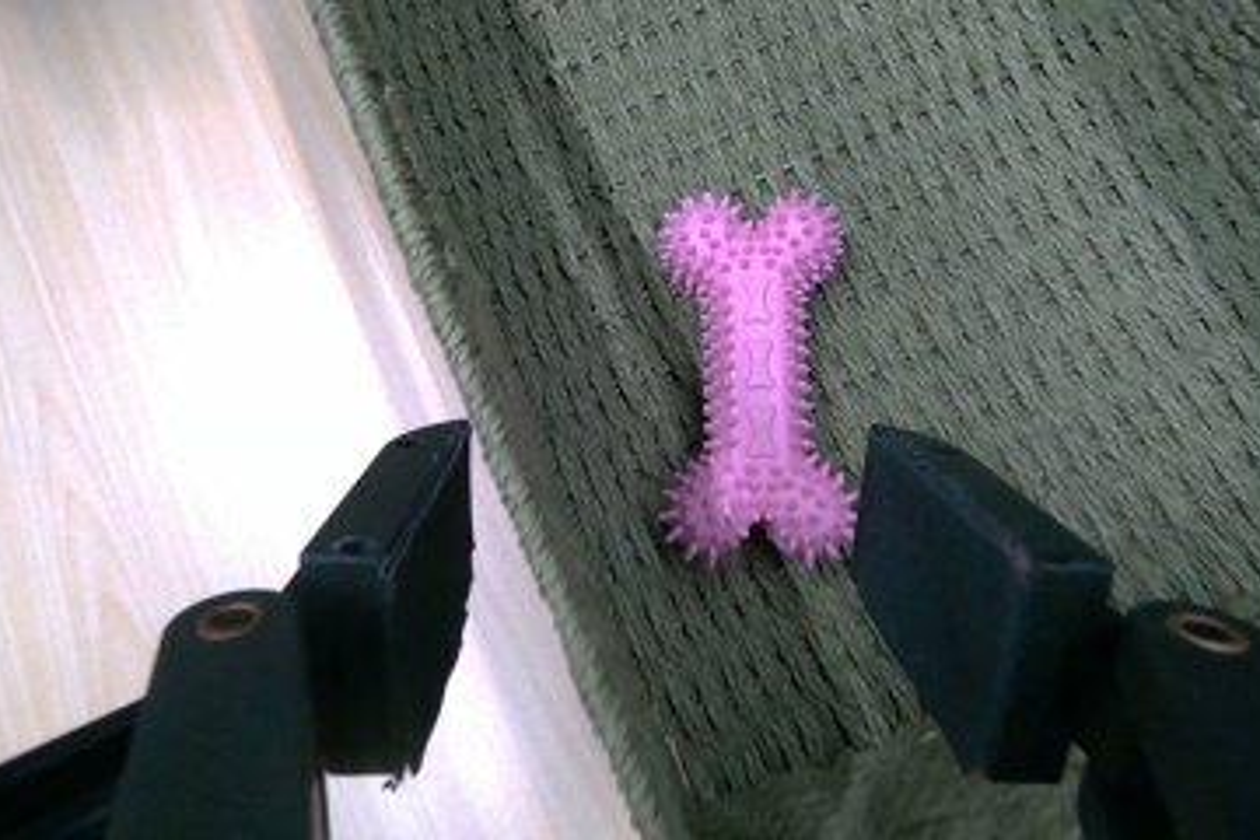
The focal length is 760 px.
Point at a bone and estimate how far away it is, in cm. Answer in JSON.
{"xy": [757, 376], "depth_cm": 22.7}
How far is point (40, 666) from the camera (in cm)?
26.8
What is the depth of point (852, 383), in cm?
25.4
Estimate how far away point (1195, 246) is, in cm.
25.0
